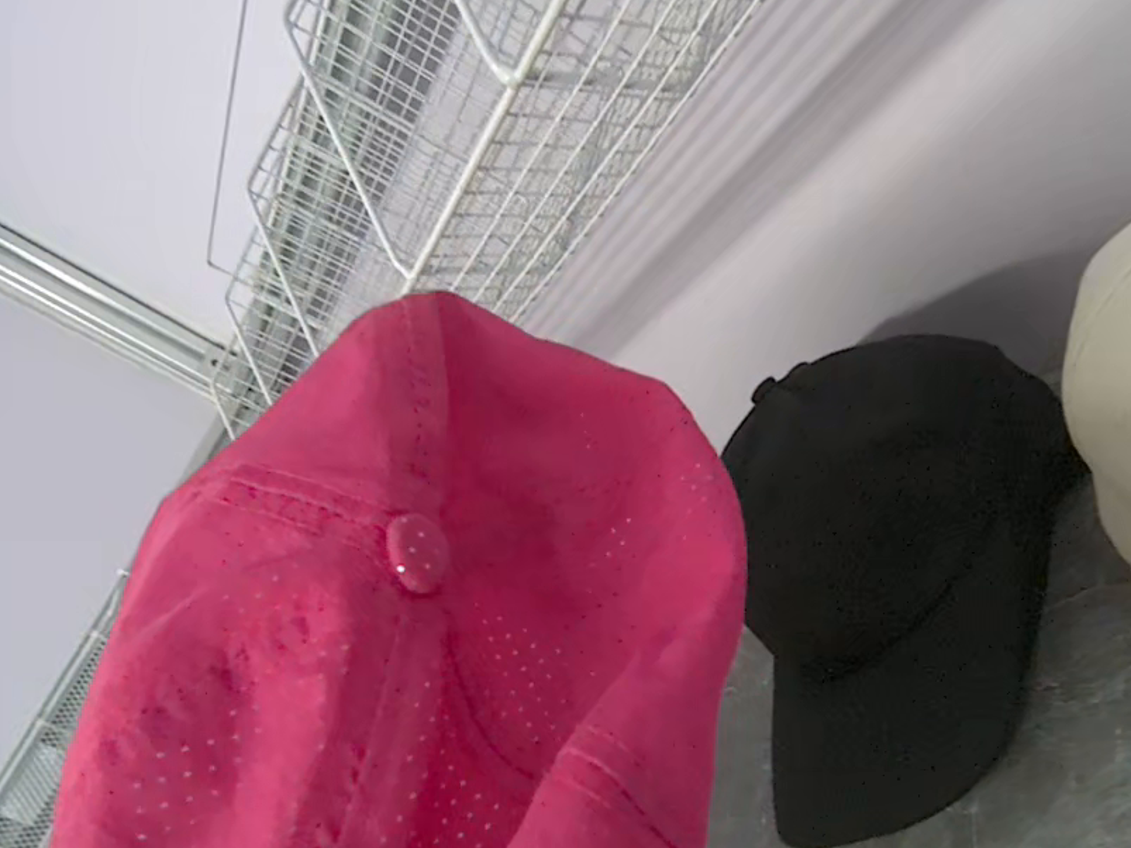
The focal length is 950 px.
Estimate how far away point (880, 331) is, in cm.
53.7
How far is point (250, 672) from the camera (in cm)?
17.3
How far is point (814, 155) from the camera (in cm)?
46.6
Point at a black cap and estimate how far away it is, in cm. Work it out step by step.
Position in the image: (900, 455)
Edges: (886, 340), (952, 800)
Apparent size = sqrt((952 - 886)^2 + (800 - 340)^2) = 465 px
Actual size: about 19.1 cm
Depth = focal length * actual size / apparent size = 950 * 19.1 / 465 = 39.0 cm
